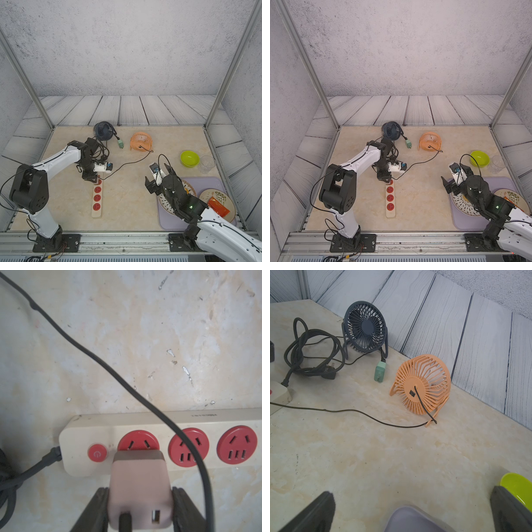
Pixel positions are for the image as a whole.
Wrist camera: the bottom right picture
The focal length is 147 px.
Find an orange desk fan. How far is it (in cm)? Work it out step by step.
Pixel: (422, 383)
Edge pixels: (398, 367), (448, 399)
Size in the image = sqrt((448 - 398)**2 + (399 - 367)**2) = 59 px
True size ~ 13.6 cm
Distance from the camera = focal length * true size / size in the image = 147 * 13.6 / 59 = 33.9 cm
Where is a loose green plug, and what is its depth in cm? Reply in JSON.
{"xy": [380, 372], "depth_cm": 41.4}
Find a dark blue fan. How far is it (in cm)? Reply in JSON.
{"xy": [365, 325], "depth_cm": 43.5}
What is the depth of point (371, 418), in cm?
34.9
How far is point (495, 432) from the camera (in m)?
0.447
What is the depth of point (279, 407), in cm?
29.8
